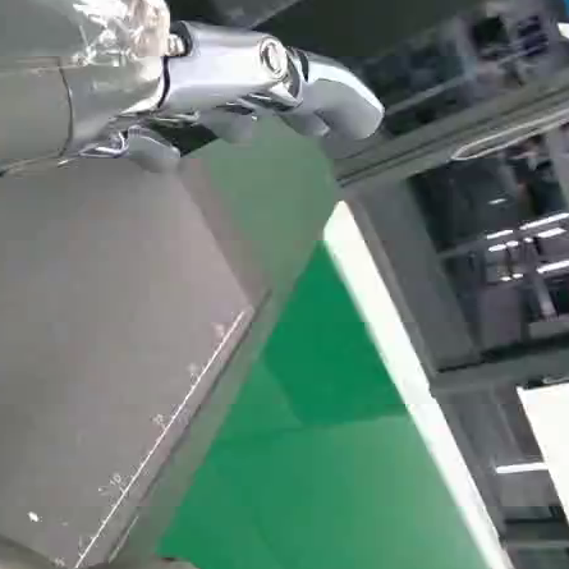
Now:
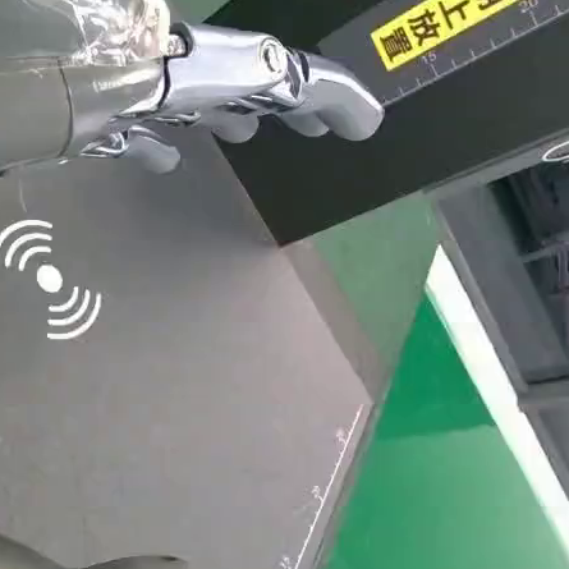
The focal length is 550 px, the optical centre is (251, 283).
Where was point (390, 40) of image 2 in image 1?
out of view
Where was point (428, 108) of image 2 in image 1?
[295, 28]
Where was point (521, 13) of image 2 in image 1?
out of view
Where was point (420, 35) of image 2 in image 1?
out of view
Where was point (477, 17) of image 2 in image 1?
out of view
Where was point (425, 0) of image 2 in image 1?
out of view
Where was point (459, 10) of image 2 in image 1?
out of view
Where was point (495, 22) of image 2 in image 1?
out of view
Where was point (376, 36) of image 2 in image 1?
out of view
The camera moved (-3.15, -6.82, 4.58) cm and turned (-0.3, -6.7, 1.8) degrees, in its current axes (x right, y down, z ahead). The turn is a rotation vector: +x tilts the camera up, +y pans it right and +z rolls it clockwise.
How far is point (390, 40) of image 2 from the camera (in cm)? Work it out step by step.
Match in image 1: out of view, so can't triangulate
Depth ≈ 27.5 cm
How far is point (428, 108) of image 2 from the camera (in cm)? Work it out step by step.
Match in image 1: (295, 28)
Lens distortion: small
With the camera's turn undone = (295, 28) rotated by (0.3, 6.7, -1.8) degrees = (353, 18)
Disparity in y = 18 - 108 = -90 px
Pixels from centre = 18 - 283 = -265 px
Depth = (focal length · move down - pixels from centre · move ahead) / disparity = (550 · (-6.82) - (-265) · 4.58) / (-90) = (-3751 - (-1213.7)) / (-90) = -2537.3 / (-90) = 28.2 cm
